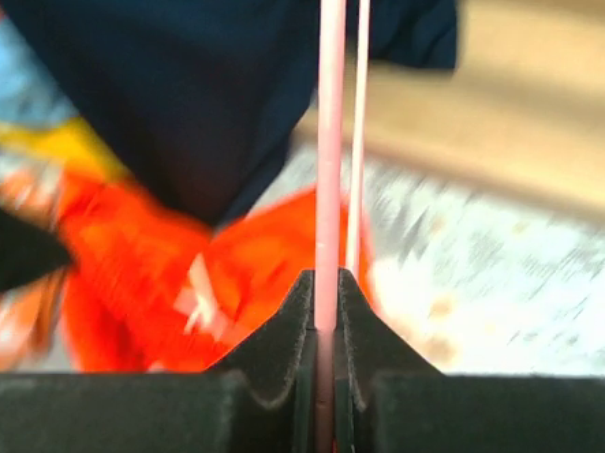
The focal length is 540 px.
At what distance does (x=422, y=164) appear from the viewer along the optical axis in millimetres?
530

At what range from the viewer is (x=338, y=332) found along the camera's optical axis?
9.7cm

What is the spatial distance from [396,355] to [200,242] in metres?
0.483

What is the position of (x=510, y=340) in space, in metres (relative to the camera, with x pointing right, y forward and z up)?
(0.184, 0.467, -0.101)

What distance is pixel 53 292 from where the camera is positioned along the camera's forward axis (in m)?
0.581

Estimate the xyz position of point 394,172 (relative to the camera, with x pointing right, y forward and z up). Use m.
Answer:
(0.094, 0.547, 0.055)

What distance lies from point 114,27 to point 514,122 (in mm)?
378

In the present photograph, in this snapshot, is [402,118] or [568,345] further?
[402,118]

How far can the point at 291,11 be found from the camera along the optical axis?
0.460 m

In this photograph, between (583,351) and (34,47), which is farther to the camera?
(583,351)

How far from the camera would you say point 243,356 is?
86 mm

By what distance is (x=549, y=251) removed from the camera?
48.1cm

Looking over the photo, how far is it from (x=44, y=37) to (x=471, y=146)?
382 millimetres

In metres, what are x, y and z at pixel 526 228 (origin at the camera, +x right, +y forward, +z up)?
(0.211, 0.493, -0.002)

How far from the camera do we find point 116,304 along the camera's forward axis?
1.767 feet

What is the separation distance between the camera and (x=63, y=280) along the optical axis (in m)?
0.583

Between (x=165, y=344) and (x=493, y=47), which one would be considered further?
(x=493, y=47)

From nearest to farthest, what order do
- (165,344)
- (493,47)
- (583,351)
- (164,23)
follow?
(164,23)
(583,351)
(165,344)
(493,47)

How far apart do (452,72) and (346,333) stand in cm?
52.0

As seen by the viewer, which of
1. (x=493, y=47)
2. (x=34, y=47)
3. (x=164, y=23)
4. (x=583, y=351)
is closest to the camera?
(x=34, y=47)

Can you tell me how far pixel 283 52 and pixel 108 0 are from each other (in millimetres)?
180

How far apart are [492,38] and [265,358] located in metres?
0.563

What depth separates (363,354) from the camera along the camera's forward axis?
86 mm
